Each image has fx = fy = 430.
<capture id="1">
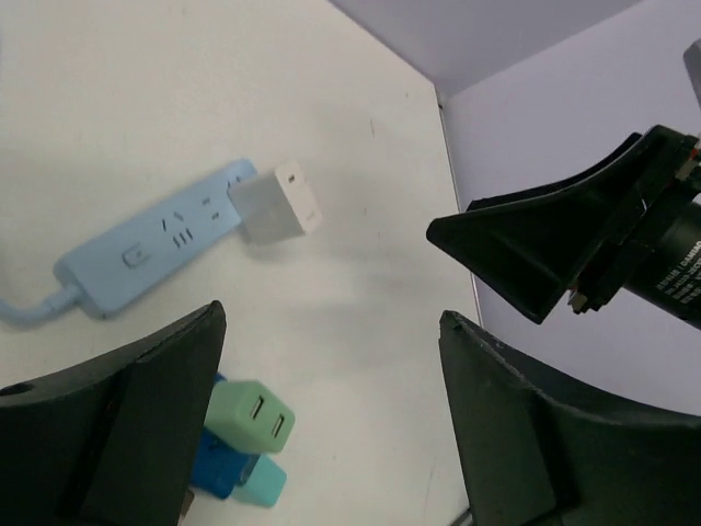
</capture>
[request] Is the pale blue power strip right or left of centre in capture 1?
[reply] left
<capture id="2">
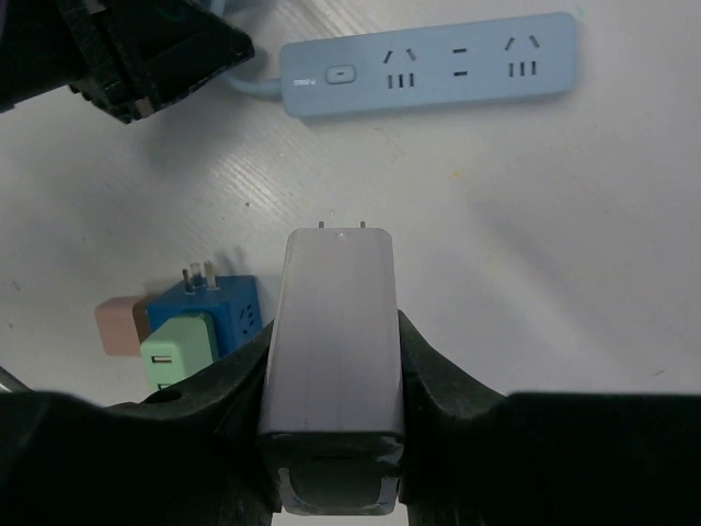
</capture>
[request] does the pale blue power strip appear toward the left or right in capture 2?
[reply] right
